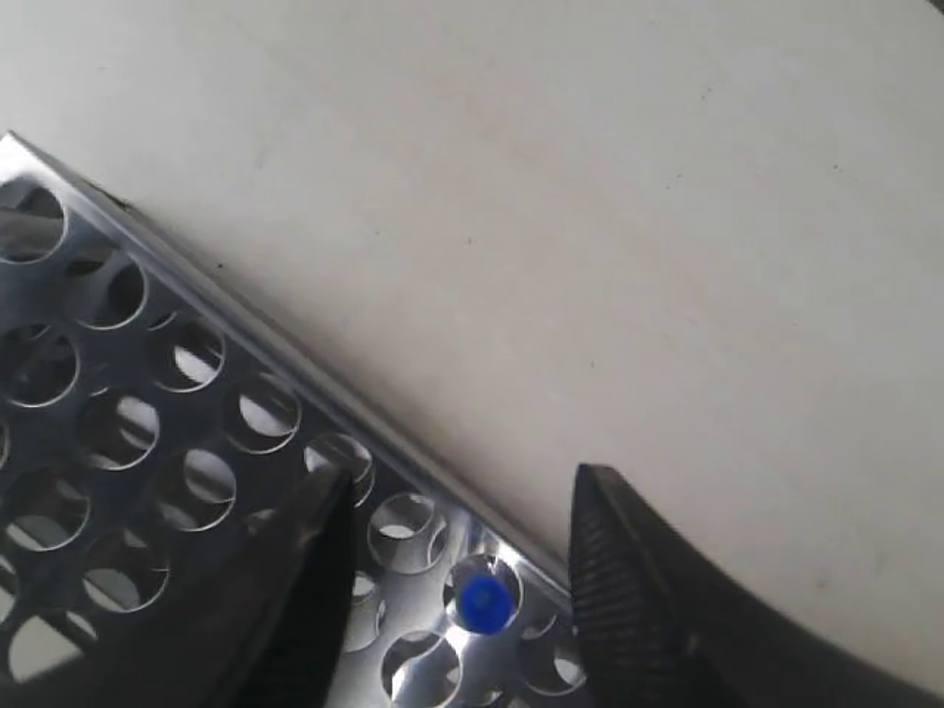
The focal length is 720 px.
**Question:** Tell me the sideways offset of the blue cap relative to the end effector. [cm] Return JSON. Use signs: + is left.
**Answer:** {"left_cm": -0.5}

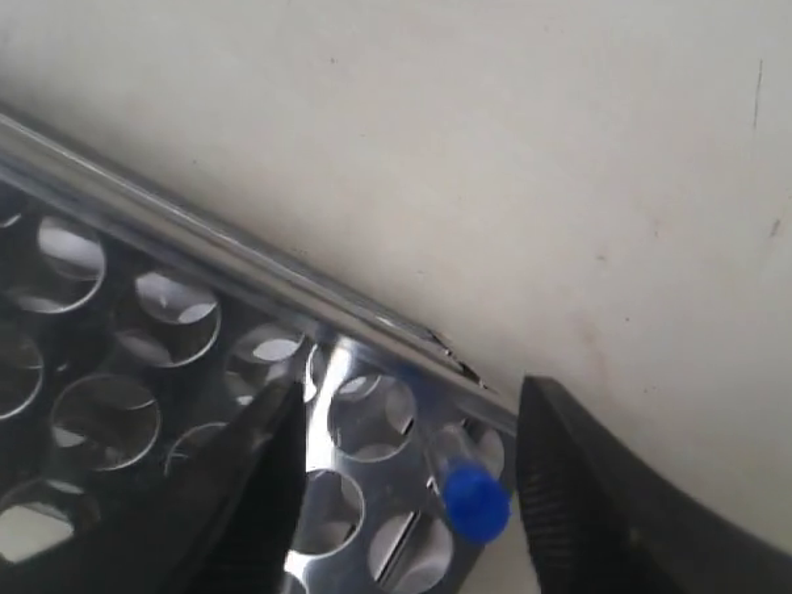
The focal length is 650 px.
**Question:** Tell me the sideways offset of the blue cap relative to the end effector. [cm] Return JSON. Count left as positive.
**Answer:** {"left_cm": -1.2}

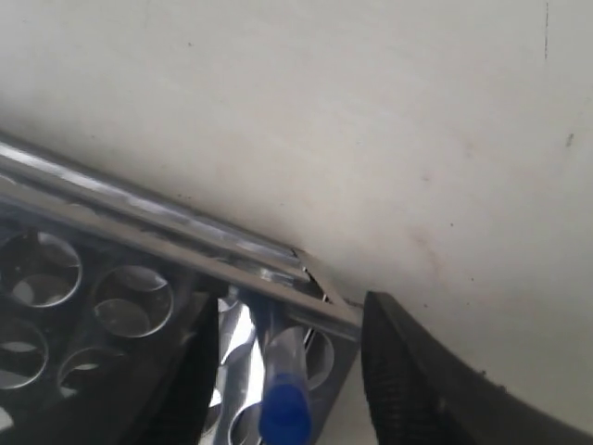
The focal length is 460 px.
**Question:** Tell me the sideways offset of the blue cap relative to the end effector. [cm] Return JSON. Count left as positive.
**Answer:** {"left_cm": 0.2}

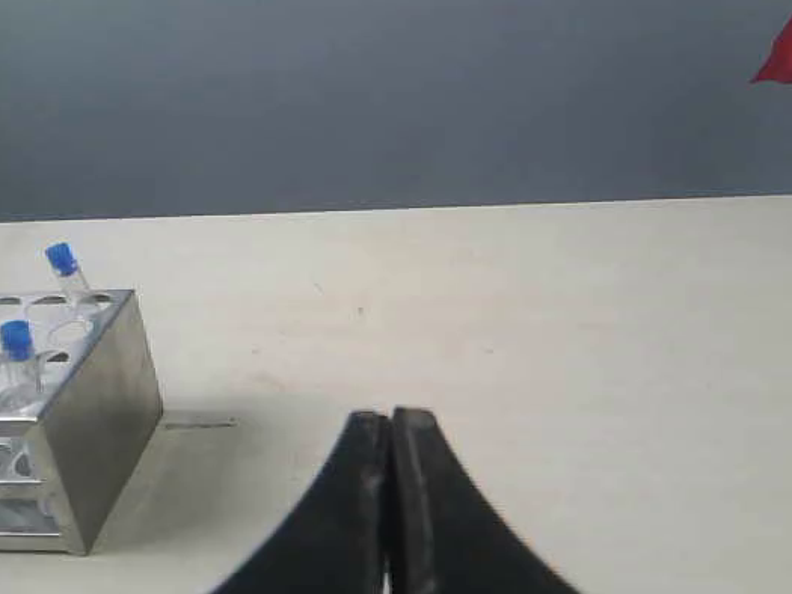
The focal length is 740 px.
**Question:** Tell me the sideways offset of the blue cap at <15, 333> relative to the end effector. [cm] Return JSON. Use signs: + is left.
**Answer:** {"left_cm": 16.8}

